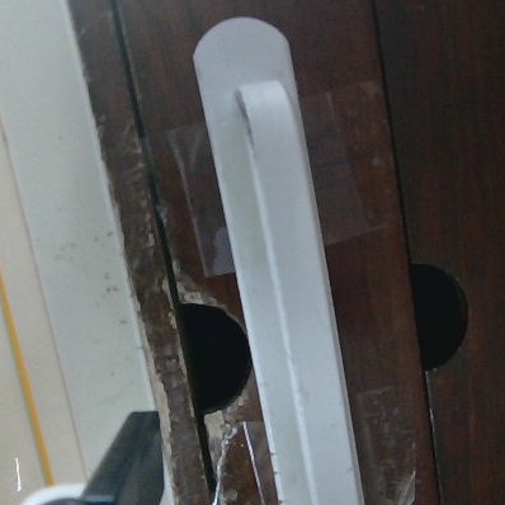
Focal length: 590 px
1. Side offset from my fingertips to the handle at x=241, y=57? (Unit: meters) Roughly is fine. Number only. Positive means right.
-0.03
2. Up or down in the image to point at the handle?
up
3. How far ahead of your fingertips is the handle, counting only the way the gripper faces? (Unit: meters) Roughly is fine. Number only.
0.04
